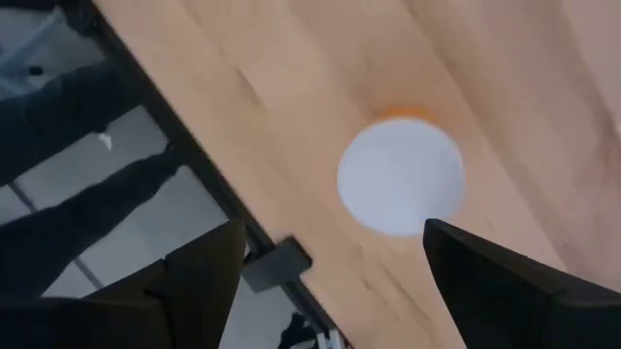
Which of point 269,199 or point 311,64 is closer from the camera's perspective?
point 311,64

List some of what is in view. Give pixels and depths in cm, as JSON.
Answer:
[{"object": "white-capped orange bottle", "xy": [402, 178], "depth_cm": 11.1}]

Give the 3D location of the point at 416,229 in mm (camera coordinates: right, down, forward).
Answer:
(40, 19, 115)

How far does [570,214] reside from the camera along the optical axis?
0.524ft

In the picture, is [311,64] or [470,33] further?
[311,64]

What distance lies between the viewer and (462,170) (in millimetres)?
105

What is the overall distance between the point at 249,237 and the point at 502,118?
172 mm

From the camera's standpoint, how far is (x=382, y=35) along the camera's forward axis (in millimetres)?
156

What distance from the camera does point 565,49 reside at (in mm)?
136

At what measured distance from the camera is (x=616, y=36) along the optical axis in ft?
0.426

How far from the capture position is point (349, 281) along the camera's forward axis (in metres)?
0.217

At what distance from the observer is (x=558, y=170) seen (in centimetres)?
15.4

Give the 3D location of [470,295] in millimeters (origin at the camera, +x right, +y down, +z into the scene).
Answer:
(42, 30, 80)

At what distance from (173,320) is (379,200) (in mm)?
79

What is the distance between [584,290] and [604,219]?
0.136 meters

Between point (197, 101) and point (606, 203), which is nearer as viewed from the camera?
point (606, 203)

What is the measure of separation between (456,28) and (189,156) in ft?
0.580

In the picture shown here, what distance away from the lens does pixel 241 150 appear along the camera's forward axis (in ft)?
0.672
